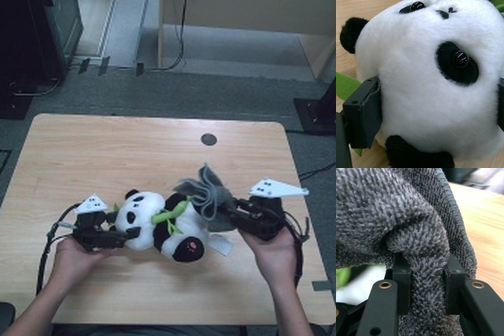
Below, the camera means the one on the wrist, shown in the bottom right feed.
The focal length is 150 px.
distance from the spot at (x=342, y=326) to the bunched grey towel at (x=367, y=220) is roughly 0.047 meters
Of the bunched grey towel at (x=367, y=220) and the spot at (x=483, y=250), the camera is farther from the spot at (x=483, y=250).
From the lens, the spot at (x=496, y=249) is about 0.312 meters away.
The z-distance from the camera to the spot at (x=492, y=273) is 0.279 meters.
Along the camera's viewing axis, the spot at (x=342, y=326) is 0.052 meters out.
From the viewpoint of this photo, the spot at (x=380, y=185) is 0.070 meters away.
